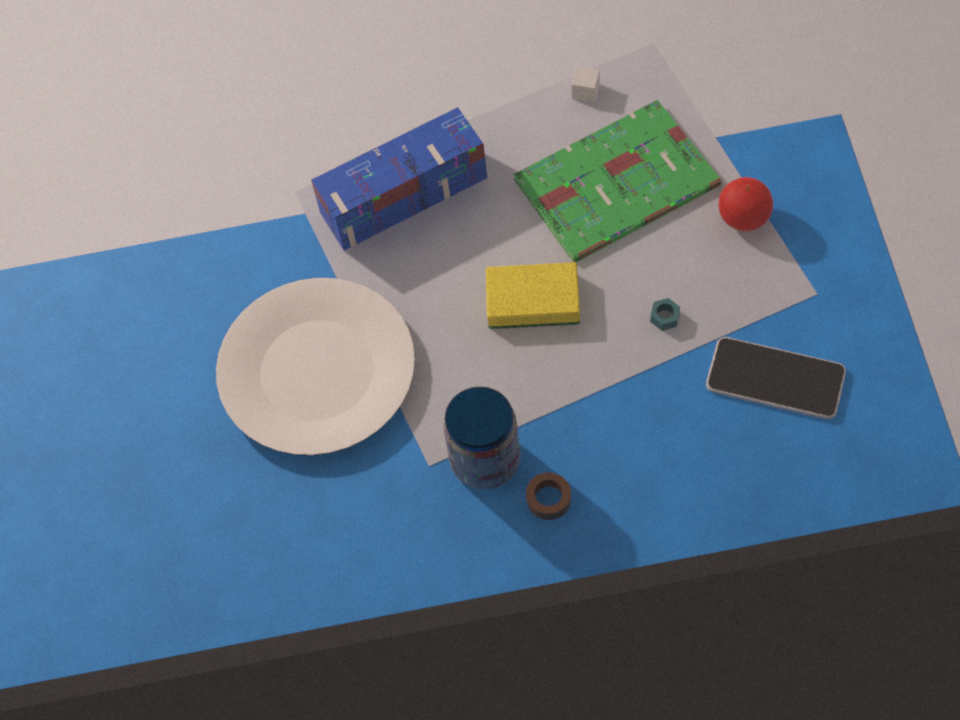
<question>Does the camera see the book near x=616, y=180 from a shorter distance than point x=29, y=0?</question>
<answer>yes</answer>
<question>Given 3 metres, is the jar near x=482, y=437 nearer the camera than that?</question>
<answer>yes</answer>
<question>Straight-line distance, the jar near x=482, y=437 to the box near x=400, y=178?</question>
<answer>0.38 metres</answer>
